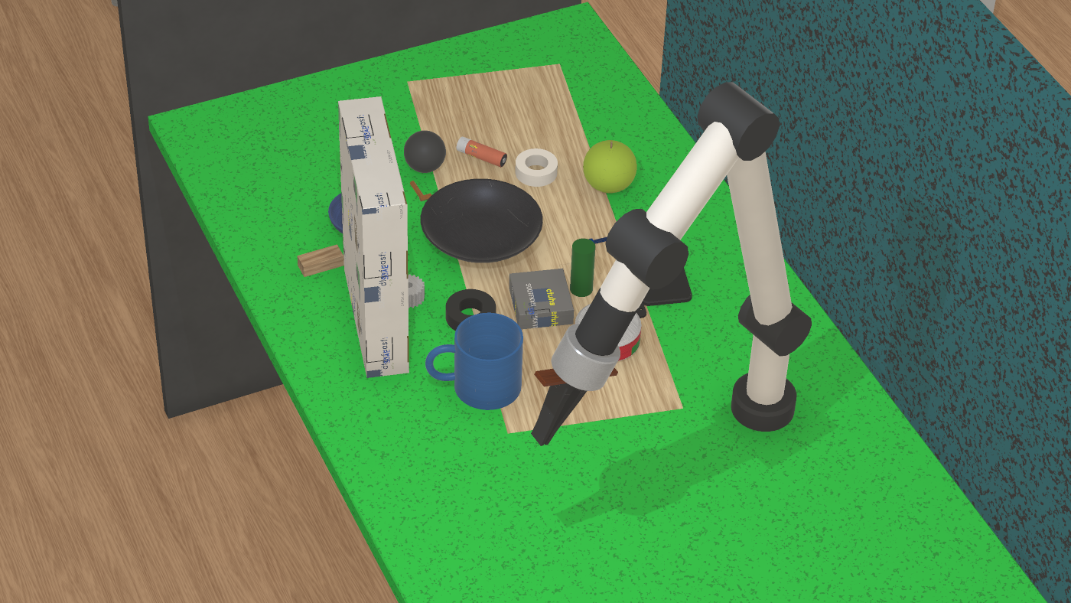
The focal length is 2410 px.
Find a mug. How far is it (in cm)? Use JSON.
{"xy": [484, 361], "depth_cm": 296.4}
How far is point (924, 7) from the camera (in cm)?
299.8
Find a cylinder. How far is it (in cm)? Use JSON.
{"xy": [582, 267], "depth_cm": 313.7}
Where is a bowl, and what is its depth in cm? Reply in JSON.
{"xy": [481, 220], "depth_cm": 326.9}
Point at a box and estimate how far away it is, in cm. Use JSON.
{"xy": [374, 236], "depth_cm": 289.0}
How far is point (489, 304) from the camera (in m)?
3.13
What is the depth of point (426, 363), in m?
3.01
